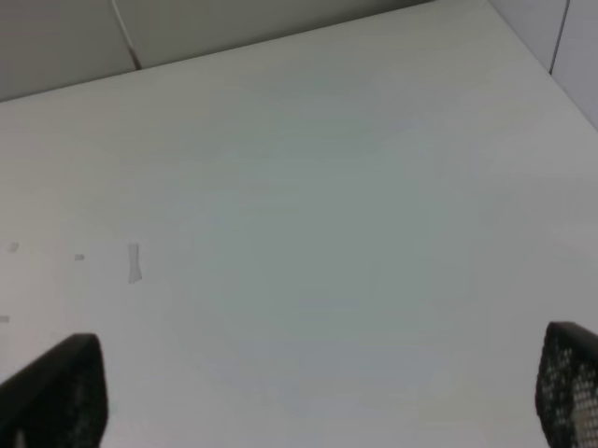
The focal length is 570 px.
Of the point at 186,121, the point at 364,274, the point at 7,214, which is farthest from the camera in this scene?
the point at 186,121

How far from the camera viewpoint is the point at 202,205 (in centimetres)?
51.2

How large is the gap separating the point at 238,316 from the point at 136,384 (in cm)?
8.6

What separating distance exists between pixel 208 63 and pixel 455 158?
30.6 cm

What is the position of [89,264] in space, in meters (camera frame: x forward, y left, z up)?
(0.484, 0.179, -0.034)

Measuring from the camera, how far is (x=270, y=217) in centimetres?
49.4

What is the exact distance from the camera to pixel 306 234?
47.7 centimetres

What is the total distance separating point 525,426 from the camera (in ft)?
1.180

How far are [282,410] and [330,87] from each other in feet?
1.142

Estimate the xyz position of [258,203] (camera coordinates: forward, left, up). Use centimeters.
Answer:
(50.6, 3.8, 1.9)

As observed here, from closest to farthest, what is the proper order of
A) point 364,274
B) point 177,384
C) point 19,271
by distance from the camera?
point 177,384, point 364,274, point 19,271

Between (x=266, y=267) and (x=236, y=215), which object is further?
(x=236, y=215)

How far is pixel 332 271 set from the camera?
0.450 metres

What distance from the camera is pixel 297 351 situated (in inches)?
16.12

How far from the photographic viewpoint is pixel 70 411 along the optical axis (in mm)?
95

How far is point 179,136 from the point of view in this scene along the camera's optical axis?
577mm

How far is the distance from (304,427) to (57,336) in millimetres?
207

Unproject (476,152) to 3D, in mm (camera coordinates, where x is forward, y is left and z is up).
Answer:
(517, -158, 65)

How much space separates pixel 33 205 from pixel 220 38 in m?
0.278

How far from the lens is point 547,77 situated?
0.570m

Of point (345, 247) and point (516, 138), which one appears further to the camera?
point (516, 138)

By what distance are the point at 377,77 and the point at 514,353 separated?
0.329m

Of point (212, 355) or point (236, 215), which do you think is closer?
point (212, 355)
